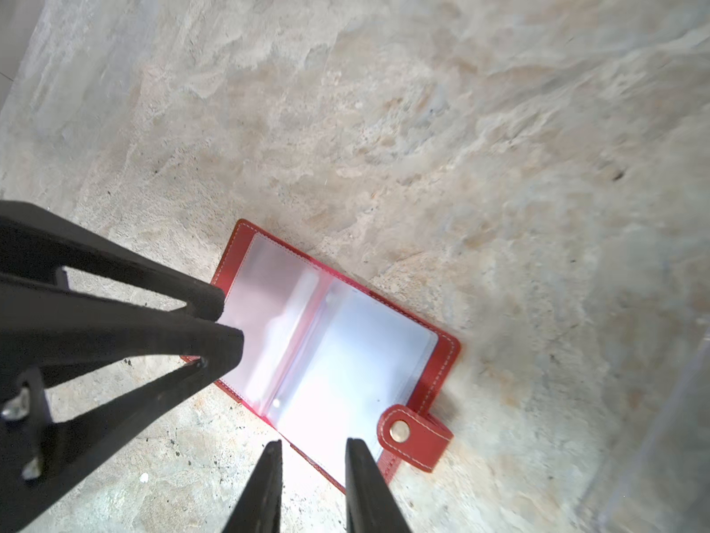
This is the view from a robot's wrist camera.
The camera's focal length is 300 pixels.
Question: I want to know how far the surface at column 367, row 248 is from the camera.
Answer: Approximately 196 mm

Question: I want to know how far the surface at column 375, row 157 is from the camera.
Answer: Approximately 205 mm

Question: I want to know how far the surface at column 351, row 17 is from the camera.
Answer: Approximately 229 mm

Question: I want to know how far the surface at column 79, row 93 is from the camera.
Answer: Approximately 294 mm

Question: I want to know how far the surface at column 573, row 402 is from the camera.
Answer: Approximately 159 mm

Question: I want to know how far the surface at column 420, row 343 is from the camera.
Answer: Approximately 178 mm

